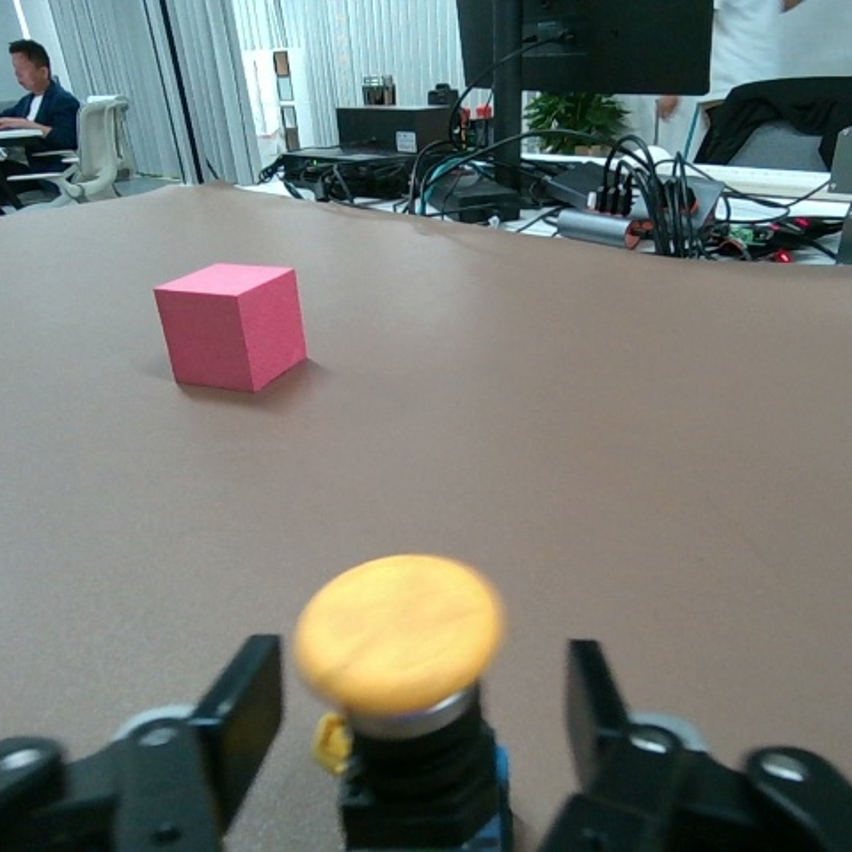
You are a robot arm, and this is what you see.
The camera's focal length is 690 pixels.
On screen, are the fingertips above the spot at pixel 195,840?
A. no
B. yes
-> B
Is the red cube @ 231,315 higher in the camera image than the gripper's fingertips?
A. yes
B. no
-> A
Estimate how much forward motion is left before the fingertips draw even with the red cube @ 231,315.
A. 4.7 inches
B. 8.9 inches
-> B
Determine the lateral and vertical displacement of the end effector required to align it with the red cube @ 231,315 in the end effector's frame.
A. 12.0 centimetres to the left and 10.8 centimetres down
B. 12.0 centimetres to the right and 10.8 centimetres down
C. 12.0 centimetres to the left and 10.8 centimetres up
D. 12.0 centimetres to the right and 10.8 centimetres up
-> C
